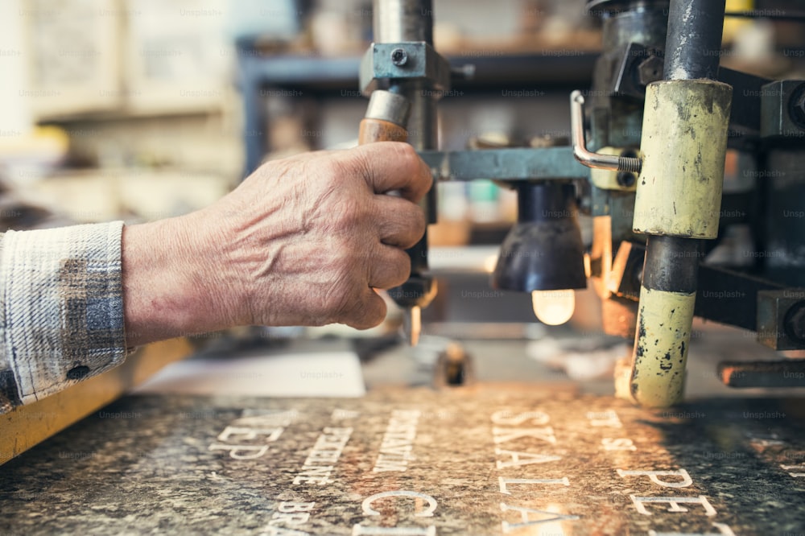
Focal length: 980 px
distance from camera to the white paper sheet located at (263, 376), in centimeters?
Estimated at 79.2 cm.
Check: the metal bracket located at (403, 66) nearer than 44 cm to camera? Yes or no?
no
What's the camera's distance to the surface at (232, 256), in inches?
21.5 in or so.
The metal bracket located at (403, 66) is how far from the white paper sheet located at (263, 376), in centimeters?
approx 31.5 cm
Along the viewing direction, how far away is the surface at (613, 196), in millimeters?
The camera is 595 mm from the surface at (613, 196).
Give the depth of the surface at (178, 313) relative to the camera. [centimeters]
Somewhere near 54.8 cm.
